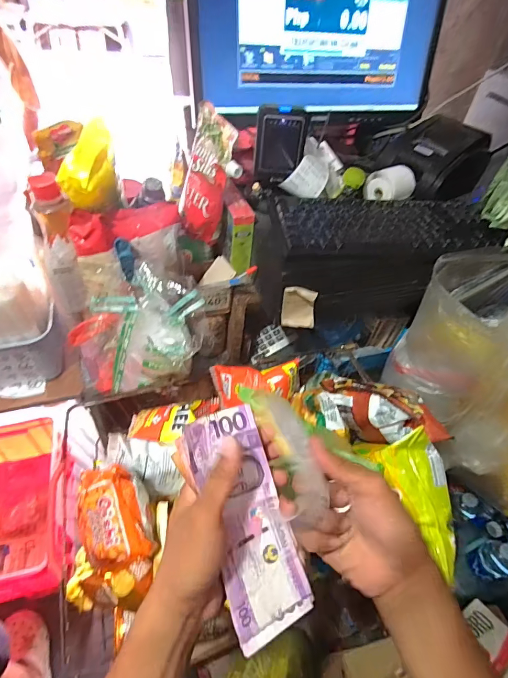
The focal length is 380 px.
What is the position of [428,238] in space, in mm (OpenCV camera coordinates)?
(255, -146, 557)

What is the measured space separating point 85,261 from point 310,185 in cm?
34.6

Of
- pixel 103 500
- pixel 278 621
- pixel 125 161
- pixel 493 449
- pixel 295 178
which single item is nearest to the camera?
pixel 278 621

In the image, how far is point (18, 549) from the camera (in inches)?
49.47

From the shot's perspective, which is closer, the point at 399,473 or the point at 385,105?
the point at 399,473

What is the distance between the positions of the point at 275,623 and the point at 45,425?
1263 mm

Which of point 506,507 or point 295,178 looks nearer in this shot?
point 295,178

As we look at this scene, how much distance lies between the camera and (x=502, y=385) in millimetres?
601

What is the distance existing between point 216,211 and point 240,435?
14.69 inches

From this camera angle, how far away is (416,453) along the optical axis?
43.8cm

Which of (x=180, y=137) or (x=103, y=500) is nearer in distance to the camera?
(x=103, y=500)

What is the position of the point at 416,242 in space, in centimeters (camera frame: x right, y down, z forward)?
(23.2, -13.8, 54.4)

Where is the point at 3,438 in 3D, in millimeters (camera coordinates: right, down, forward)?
(-894, 354, 1360)

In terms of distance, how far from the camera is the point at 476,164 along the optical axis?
67.4cm

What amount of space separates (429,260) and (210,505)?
0.47m

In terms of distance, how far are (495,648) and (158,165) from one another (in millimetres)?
1623

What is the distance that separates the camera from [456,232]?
0.57 m

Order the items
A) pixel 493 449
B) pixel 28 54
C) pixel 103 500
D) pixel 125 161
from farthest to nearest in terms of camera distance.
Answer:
pixel 125 161 > pixel 28 54 > pixel 493 449 > pixel 103 500

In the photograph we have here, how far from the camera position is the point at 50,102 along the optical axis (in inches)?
44.89

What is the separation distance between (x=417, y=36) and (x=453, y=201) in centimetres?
27.7

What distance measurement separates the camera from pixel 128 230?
1.632 ft

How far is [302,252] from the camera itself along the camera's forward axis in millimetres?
517

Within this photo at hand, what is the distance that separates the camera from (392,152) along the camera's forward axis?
0.67 m
